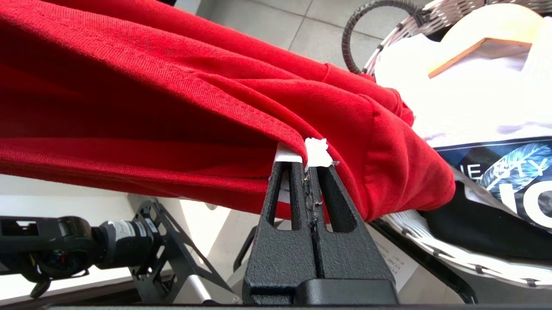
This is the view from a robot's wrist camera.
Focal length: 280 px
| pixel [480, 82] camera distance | 35 cm |
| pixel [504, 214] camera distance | 32 cm |
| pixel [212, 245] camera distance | 122 cm |
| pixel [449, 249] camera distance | 35 cm |
